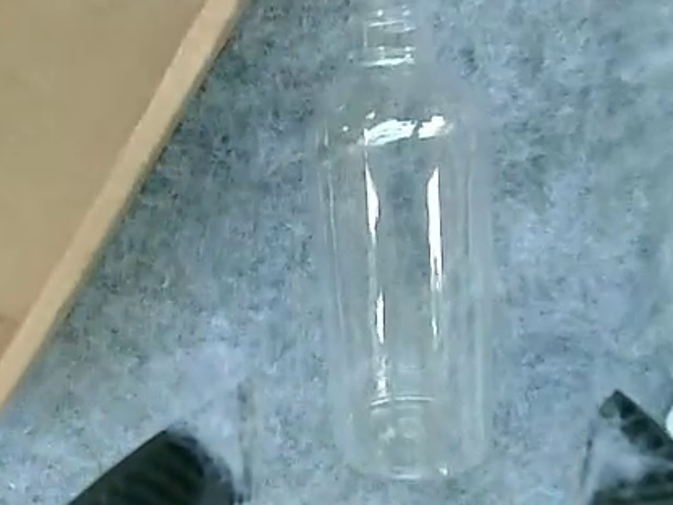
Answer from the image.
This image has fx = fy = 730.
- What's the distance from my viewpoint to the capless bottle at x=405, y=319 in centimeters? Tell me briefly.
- It's roughly 20.4 cm from the lens.
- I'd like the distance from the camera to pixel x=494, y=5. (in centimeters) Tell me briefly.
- About 18.1 cm.
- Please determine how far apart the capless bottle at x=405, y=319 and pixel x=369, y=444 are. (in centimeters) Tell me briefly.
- I'd say 4.1 cm.
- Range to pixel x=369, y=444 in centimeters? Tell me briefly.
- 21.6 cm or so.
